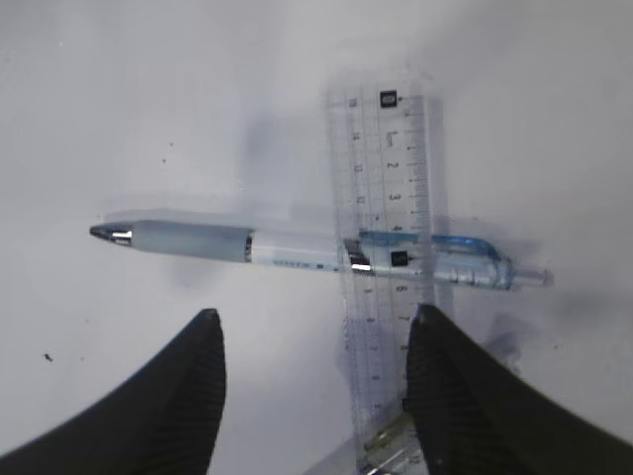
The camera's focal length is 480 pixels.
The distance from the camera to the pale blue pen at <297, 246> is 161 mm.
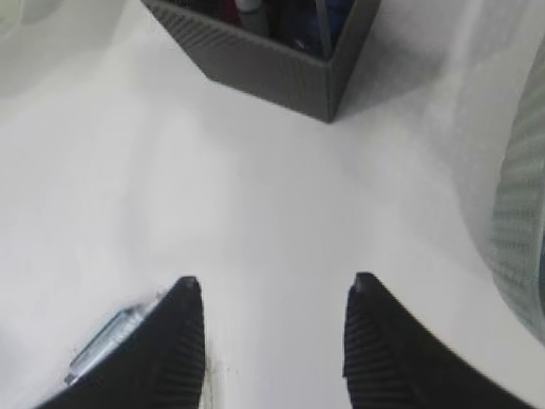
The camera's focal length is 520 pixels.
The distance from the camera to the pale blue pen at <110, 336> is 266 mm.
